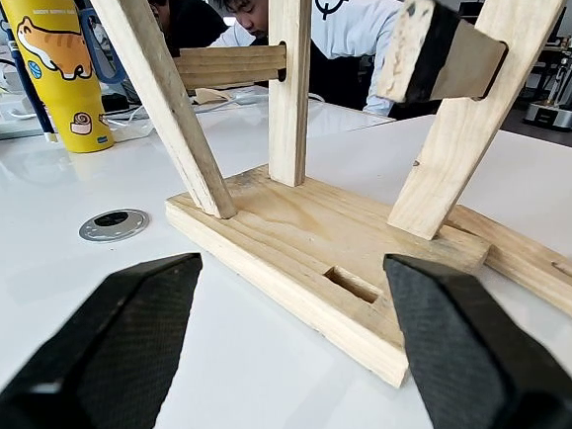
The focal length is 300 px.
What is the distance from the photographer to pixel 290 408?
0.436ft

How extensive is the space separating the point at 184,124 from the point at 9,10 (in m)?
0.38

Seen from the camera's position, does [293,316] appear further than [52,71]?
No

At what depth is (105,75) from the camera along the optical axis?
0.49m

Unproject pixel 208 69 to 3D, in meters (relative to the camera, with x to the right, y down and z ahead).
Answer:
(-0.052, -0.097, 0.213)

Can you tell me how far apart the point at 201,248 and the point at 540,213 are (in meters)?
0.33

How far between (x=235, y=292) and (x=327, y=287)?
0.225 ft

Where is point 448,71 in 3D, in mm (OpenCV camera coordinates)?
(63, -55, 121)

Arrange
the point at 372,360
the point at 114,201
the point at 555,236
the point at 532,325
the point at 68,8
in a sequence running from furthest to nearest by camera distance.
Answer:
the point at 68,8, the point at 114,201, the point at 555,236, the point at 532,325, the point at 372,360

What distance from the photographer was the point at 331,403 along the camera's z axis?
135 mm

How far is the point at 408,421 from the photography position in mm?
128

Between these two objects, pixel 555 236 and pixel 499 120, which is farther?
pixel 555 236

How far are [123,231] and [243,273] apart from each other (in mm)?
135

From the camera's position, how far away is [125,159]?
44.7 cm

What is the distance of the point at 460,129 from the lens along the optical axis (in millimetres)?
178

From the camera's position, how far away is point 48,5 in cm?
39.3

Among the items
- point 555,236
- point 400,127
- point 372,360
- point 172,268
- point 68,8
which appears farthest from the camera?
point 400,127

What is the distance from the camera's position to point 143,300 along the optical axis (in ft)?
0.21

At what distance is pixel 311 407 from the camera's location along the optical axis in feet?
0.44

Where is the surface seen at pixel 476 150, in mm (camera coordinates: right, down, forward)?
(110, -36, 176)

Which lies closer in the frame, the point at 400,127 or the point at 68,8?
the point at 68,8

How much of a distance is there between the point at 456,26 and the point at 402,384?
149 millimetres

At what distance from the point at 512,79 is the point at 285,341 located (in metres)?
0.18
